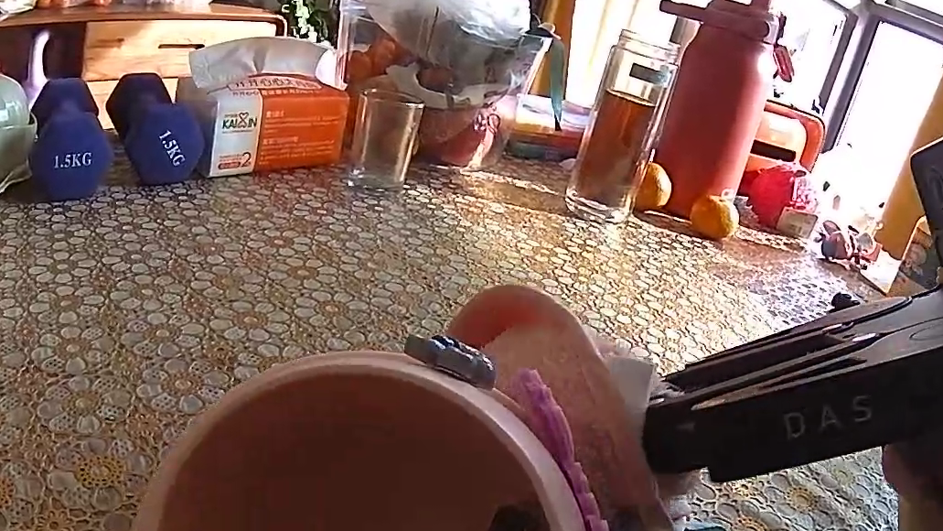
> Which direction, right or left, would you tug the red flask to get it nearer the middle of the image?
left
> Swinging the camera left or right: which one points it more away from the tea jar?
left
